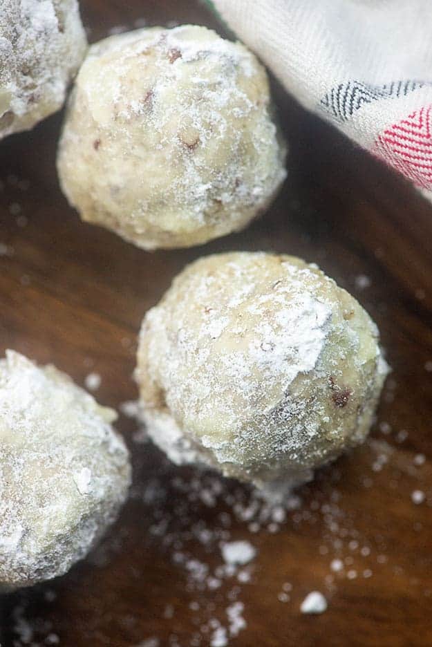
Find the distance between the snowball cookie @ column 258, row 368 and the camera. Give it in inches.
6.1 in.
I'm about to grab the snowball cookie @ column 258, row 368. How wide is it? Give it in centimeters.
3.7 cm.
